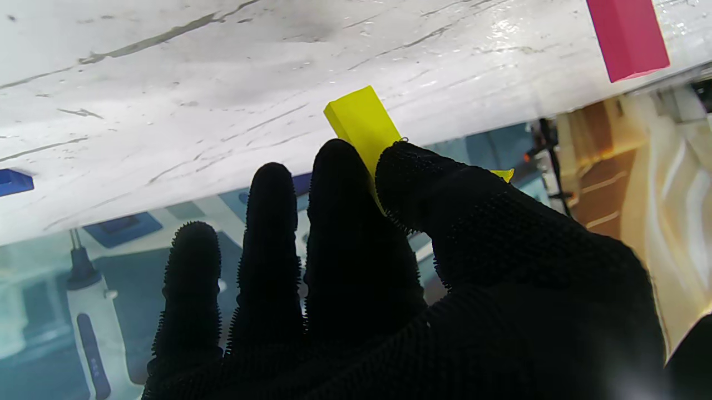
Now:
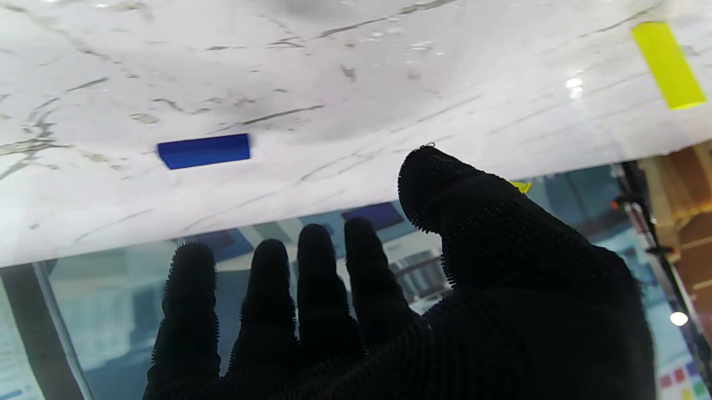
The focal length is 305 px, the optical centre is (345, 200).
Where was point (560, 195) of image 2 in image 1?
[479, 152]
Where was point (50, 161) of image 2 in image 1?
out of view
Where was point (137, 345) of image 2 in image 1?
[31, 341]
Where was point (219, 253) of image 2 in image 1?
[119, 234]
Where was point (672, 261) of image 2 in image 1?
[571, 205]
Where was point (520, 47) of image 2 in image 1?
[308, 70]
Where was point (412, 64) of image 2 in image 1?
[171, 97]
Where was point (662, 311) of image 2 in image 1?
hidden
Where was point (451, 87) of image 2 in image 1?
[256, 104]
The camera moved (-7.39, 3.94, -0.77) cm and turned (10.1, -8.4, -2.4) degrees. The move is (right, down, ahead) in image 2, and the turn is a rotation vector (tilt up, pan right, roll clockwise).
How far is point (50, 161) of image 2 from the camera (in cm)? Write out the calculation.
In image 1: out of view, so can't triangulate
Depth: about 13.7 cm
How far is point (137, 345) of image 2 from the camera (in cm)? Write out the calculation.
In image 1: (31, 341)
Lens distortion: too large to triangulate
Depth: about 43.4 cm
